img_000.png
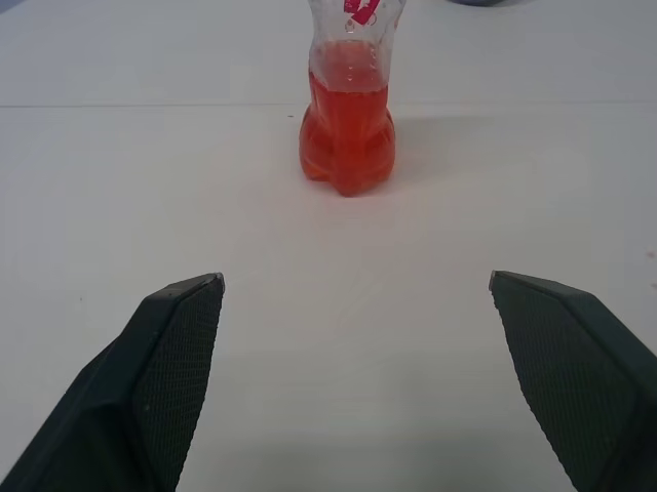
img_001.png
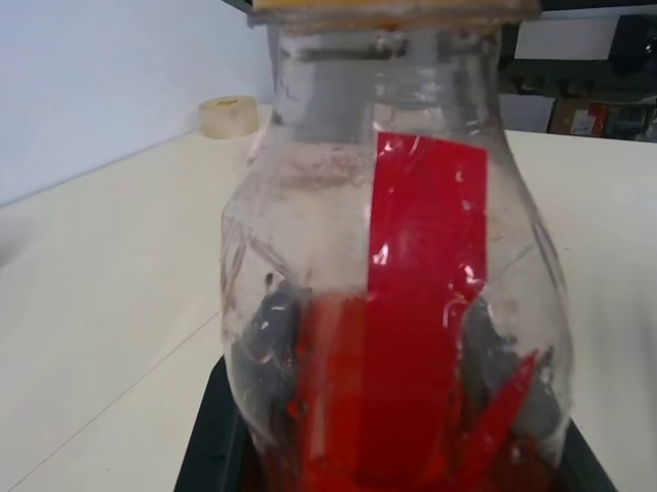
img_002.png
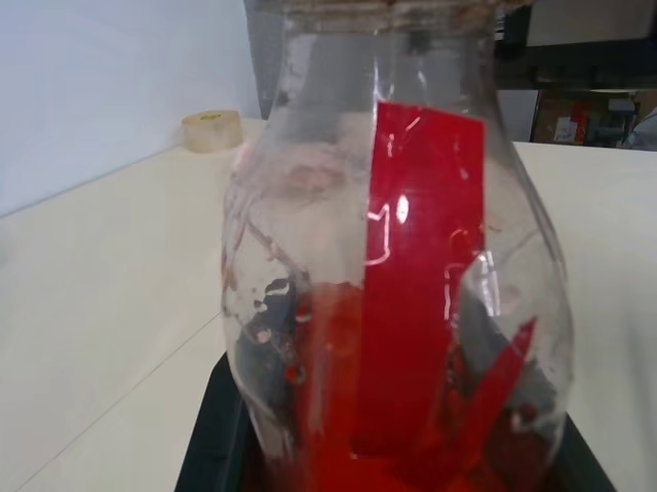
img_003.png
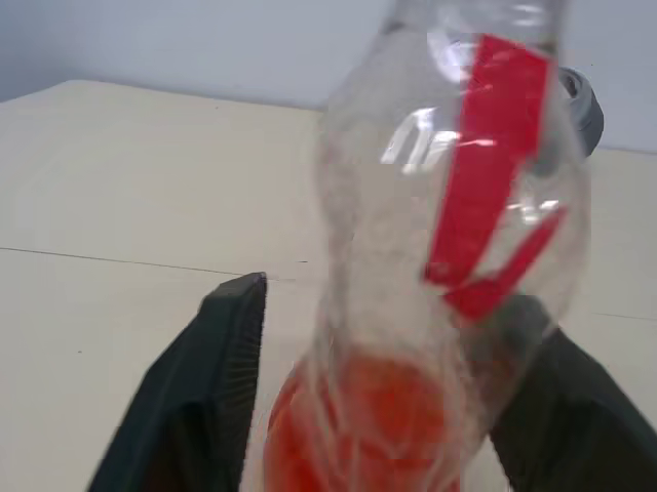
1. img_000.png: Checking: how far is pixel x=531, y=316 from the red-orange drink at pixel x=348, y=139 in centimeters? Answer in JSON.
{"value_cm": 15.5}
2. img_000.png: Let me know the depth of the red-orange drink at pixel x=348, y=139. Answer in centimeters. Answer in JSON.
{"value_cm": 21.8}
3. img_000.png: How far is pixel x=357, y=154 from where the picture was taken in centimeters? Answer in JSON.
{"value_cm": 22.4}
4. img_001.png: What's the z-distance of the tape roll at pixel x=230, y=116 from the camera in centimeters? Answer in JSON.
{"value_cm": 68.6}
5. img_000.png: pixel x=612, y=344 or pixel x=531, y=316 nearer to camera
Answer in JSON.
{"value": "pixel x=612, y=344"}
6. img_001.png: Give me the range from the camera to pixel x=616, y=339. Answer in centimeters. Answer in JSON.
{"value_cm": 26.3}
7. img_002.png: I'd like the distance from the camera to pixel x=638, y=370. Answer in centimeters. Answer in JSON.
{"value_cm": 24.4}
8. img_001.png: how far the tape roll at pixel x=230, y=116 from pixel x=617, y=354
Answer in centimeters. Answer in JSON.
{"value_cm": 62.9}
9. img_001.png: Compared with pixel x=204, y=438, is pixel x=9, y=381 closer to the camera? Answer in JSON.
{"value": false}
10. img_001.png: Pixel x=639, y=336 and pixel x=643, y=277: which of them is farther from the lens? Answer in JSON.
{"value": "pixel x=643, y=277"}
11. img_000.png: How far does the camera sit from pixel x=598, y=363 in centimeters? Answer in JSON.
{"value_cm": 6.4}
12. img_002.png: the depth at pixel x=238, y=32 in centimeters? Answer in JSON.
{"value_cm": 84.6}
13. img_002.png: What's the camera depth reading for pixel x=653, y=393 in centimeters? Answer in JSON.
{"value_cm": 23.1}
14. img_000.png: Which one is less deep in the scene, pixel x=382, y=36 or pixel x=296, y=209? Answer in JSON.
{"value": "pixel x=382, y=36"}
